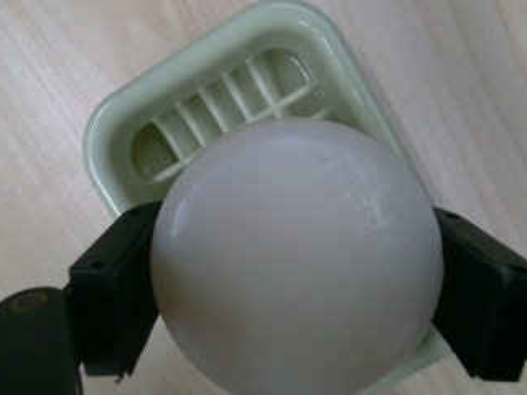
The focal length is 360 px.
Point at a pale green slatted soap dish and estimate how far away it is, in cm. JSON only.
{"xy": [270, 68], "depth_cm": 11.3}
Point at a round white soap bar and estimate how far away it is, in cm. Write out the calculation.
Location: (297, 257)
Endpoints: (152, 256), (440, 256)
Apparent size = 440 - 152 = 288 px
True size ≈ 6.1 cm
Depth = focal length * true size / apparent size = 360 * 6.1 / 288 = 7.6 cm
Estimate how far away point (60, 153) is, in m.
0.136
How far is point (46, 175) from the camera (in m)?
0.137
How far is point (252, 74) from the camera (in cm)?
11.1
